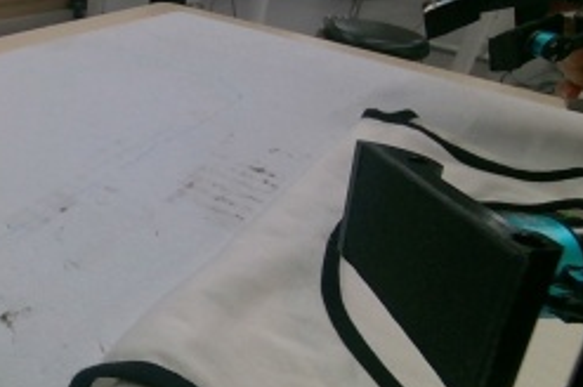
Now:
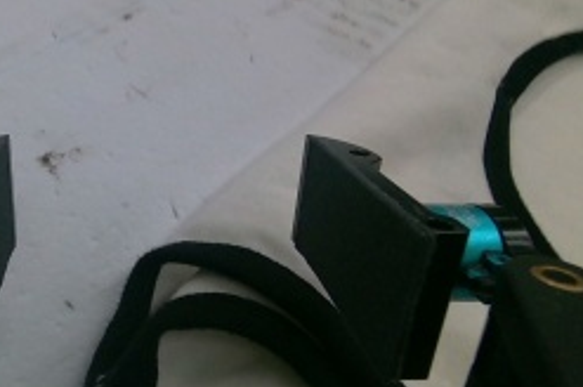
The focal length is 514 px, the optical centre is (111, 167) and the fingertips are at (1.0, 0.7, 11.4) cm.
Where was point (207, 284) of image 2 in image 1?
out of view
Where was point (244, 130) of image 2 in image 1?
[151, 285]
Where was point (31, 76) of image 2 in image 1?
out of view
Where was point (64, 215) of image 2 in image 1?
[19, 357]
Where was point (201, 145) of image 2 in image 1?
[120, 297]
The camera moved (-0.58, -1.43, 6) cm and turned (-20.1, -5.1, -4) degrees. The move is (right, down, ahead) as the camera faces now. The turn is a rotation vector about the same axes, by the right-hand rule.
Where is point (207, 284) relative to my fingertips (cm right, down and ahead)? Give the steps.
Same point in image 1: out of view, so can't triangulate
Estimated depth ≈ 10.5 cm
Right of the camera = (x − centre x) × depth / focal length = (207 − 111) × 10.5 / 514 = 2.0 cm
Down from the camera = (y − centre y) × depth / focal length = (284 − 167) × 10.5 / 514 = 2.4 cm
From the fingertips = (right, down, depth) − fingertips = (2.0, 2.4, 10.5) − (1.0, 0.7, 11.4) = (1.0, 1.7, -0.9) cm
Between the fingers? maybe
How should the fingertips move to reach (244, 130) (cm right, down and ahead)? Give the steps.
Same point in image 1: (151, 285)
Lens distortion: small
Corrected for the turn = (151, 285) rotated by (20.1, 5.1, 4) degrees = (195, 107)
Disparity in x = 195 − 244 = -49 px
Pixels from centre = 195 − 111 = 84 px
Depth = (focal length × move right − pixels from centre × move ahead) / disparity = (514 × (-0.58) − 84 × 6) / (-49) = (-298.12 − 504) / (-49) = -802.12 / (-49) = 16.4 cm
Right of the camera = (x − centre x) × depth / focal length = (244 − 111) × 16.4 / 514 = 4.2 cm
Down from the camera = (y − centre y) × depth / focal length = (130 − 167) × 16.4 / 514 = -1.2 cm
From the fingertips = (right, down, depth) − fingertips = (4.2, -1.2, 16.4) − (1.0, 0.7, 11.4) = (3.2, -1.9, 5.0) cm
Between the fingers? no
